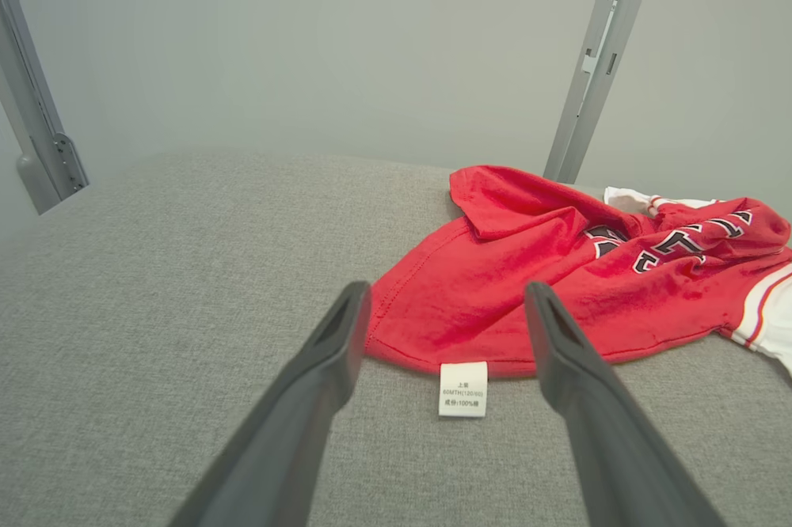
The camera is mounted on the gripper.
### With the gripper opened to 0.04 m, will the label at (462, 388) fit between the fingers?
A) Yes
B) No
A) Yes

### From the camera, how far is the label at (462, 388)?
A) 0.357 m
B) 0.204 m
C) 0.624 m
B) 0.204 m

